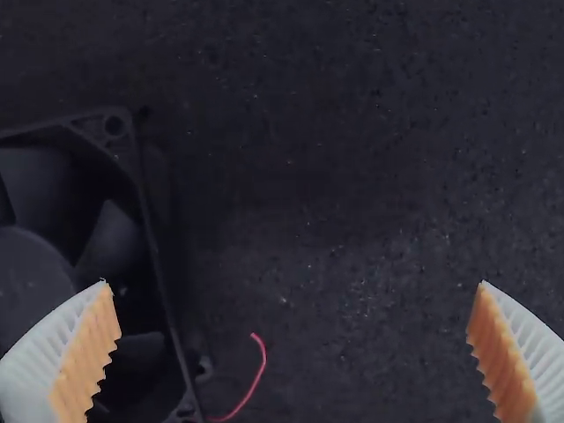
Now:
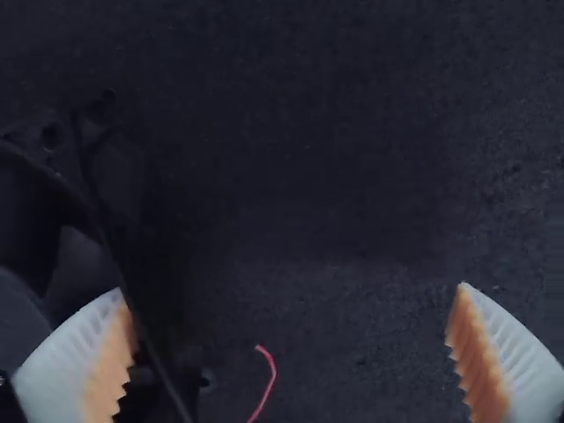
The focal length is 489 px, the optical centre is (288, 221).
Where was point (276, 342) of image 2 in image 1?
[270, 329]
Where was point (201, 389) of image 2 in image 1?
[198, 375]
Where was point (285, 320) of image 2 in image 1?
[279, 308]
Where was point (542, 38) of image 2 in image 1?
[494, 68]
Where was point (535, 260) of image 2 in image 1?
[496, 259]
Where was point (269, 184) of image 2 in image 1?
[269, 186]
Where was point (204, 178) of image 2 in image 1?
[217, 180]
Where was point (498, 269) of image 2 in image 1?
[463, 266]
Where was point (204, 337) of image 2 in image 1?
[207, 324]
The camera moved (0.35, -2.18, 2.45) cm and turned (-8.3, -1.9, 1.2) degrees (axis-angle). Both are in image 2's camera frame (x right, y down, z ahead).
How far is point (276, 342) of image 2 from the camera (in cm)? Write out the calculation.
Match in image 1: (270, 329)
Lens distortion: small
With the camera's turn undone = (270, 329) rotated by (8.3, 1.9, -1.2) degrees = (288, 257)
Shift in y = 257 - 342 = -85 px
Pixels from centre = 257 - 221 = 36 px
Depth = (focal length * move down - pixels from centre * move ahead) / shift = (489 * (-2.18) - 36 * 2.45) / (-85) = (-1066.02 - 88.2) / (-85) = -1154.22 / (-85) = 13.6 cm
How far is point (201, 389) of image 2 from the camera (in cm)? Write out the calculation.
Match in image 1: (198, 375)
Lens distortion: too large to triangulate
Depth by eye: about 14.1 cm
